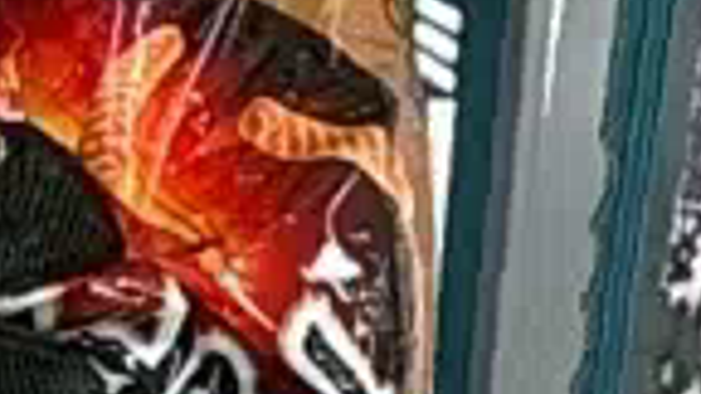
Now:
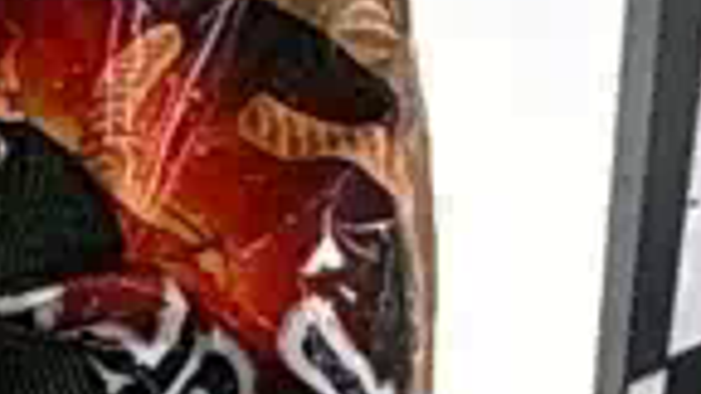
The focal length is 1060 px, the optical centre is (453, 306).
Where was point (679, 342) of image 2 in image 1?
out of view
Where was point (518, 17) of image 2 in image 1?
out of view
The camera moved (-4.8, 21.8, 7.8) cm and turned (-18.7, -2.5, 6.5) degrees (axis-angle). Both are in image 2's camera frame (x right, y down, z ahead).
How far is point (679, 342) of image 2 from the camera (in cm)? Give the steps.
In image 1: out of view, so can't triangulate
Estimated depth ≈ 200.8 cm
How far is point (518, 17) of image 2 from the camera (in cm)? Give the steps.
In image 1: out of view, so can't triangulate
Estimated depth ≈ 49.5 cm
